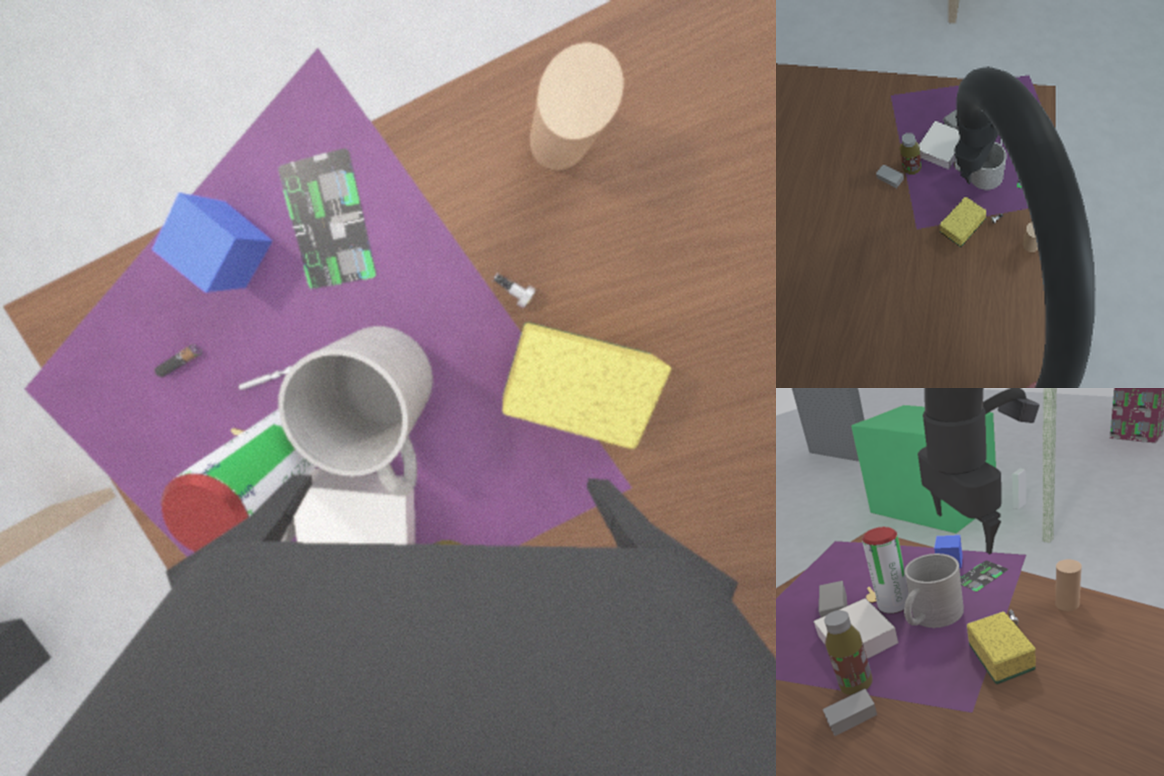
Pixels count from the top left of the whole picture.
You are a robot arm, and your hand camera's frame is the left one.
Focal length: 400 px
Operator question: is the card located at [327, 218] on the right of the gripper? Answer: No
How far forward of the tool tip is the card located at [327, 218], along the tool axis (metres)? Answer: Approximately 0.185 m.
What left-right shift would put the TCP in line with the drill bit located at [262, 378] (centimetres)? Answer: Probably 15.5 cm to the left.
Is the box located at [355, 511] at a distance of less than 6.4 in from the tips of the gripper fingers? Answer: No
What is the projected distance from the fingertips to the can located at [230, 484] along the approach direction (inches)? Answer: 2.1 in.
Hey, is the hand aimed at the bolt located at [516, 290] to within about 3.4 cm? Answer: No
